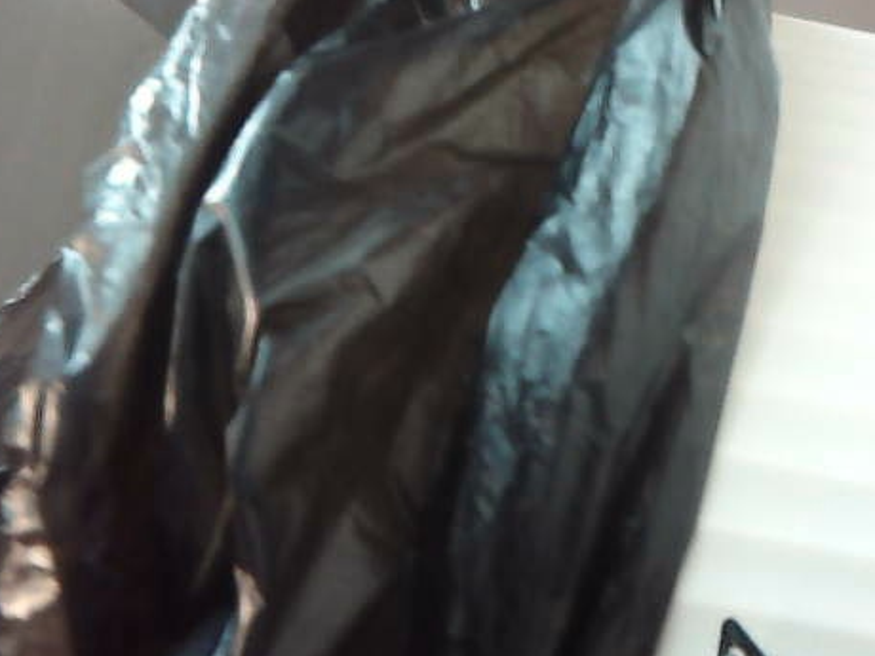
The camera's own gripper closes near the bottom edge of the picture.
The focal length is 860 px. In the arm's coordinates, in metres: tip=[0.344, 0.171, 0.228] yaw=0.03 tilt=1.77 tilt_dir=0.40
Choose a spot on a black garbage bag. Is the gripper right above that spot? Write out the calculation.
Black garbage bag: pixel (341, 430)
Where the gripper would land: (480, 632)
Gap right in the image ~ 0.016 m (measured parallel to the ground, though from here the point appears left of the landing spot)
Gap up in the image ~ -0.008 m (measured parallel to the ground, though from here the point appears above the landing spot)
Image right, in the arm's axes = (cos(yaw), sin(yaw)) = (cos(0.03), sin(0.03)) = (1.000, 0.030)
Image up, in the arm's axes = (-sin(yaw), cos(yaw)) = (-0.030, 1.000)
Move = gap right * image right + gap up * image up = 0.016 * (1.000, 0.030) + (-0.008) * (-0.030, 1.000) = (0.016, -0.008) m
New position = tip + move = (0.344, 0.171) + (0.016, -0.008) = (0.360, 0.163) m
Length of the move = sqrt(0.016**2 + (-0.008)**2) = 0.018 m
Lined up (within 0.02 m)? 0.018 < 0.02, so yes
